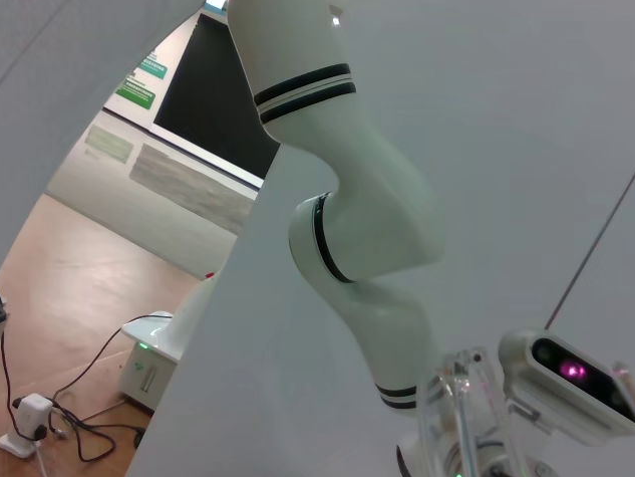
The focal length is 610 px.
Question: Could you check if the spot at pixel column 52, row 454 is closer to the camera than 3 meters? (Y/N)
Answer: Y

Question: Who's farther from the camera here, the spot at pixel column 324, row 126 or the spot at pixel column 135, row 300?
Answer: spot at pixel column 135, row 300

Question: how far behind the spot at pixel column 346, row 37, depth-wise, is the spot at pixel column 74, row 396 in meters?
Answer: 1.26

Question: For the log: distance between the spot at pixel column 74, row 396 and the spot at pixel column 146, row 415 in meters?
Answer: 0.25

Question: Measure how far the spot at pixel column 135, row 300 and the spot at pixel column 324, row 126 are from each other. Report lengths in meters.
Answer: 2.67

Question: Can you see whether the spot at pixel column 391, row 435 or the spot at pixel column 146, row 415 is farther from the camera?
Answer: spot at pixel column 146, row 415

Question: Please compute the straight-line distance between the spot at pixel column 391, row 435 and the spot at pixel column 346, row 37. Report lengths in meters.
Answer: 0.49

